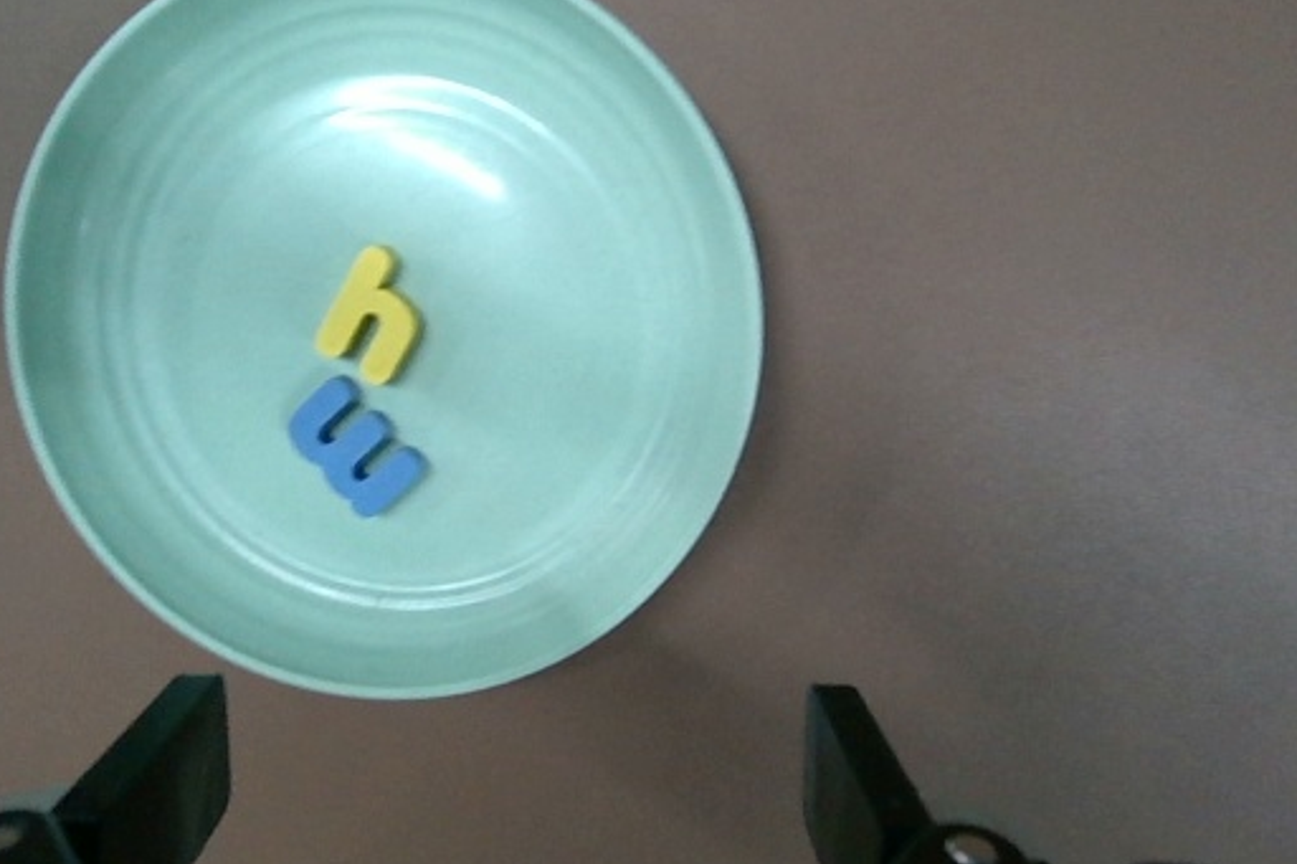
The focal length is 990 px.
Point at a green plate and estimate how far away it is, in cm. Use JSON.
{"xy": [599, 198], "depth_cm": 26.2}
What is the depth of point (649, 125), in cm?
24.8
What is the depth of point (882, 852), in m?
0.114
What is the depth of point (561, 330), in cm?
26.9
